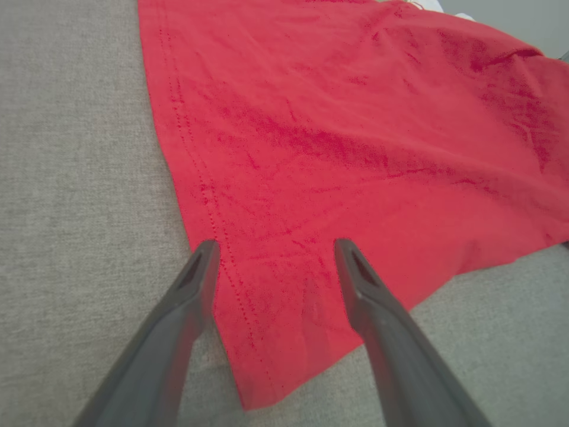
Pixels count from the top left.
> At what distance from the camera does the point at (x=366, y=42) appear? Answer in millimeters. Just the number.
237
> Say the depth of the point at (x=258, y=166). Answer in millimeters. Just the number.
152
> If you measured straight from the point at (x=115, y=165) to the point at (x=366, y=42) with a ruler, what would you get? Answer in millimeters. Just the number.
215
